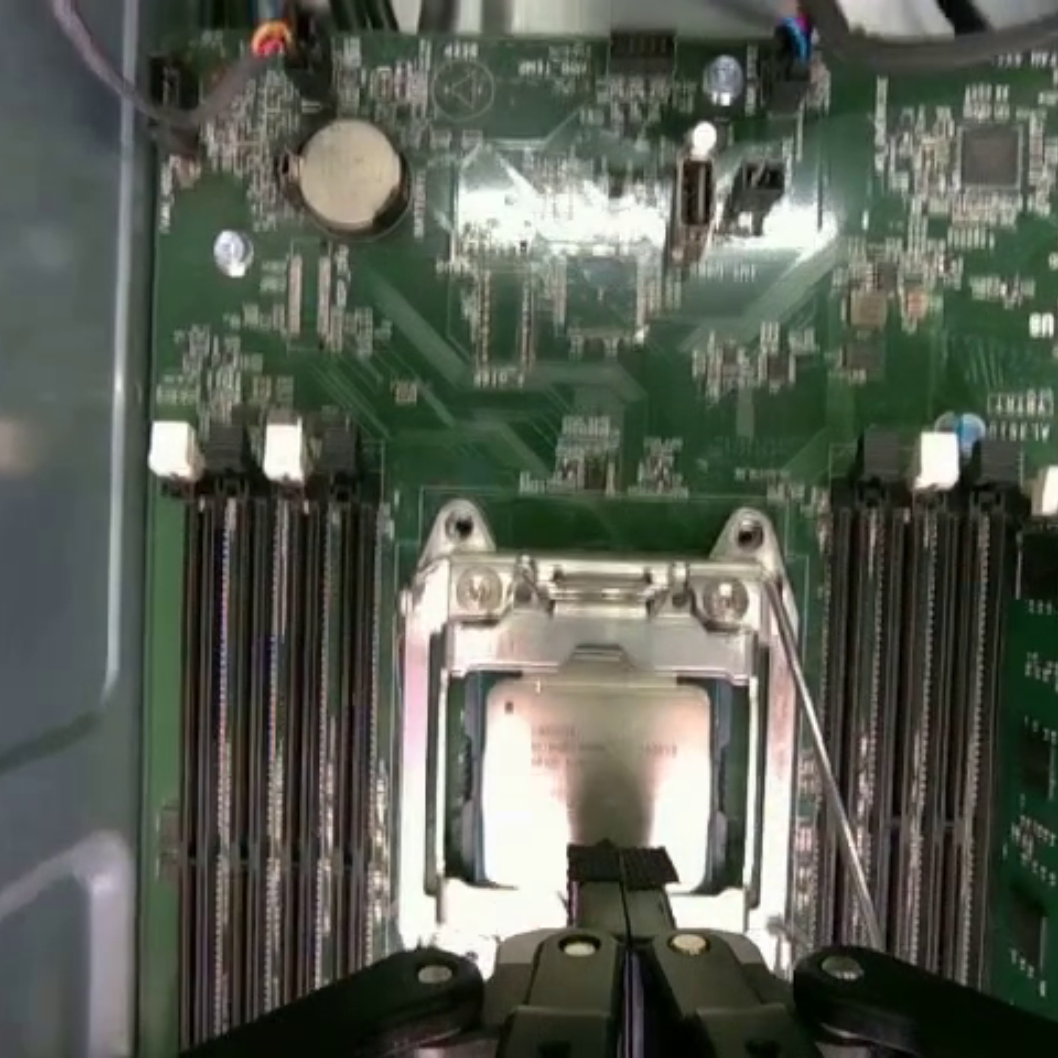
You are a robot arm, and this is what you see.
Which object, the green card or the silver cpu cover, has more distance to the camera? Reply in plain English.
The silver cpu cover, I'd say.

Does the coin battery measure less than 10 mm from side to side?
No.

